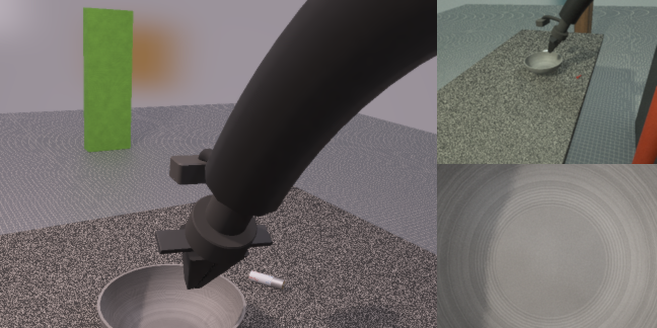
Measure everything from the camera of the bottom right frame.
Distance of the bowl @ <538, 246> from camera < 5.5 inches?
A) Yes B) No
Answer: B) No
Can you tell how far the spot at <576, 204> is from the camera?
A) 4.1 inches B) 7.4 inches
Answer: B) 7.4 inches
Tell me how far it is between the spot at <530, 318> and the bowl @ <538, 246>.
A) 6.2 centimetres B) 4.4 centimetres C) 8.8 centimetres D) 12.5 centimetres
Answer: B) 4.4 centimetres
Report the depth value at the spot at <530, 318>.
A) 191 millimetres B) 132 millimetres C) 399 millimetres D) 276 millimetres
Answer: A) 191 millimetres
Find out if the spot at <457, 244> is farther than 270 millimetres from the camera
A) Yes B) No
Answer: B) No
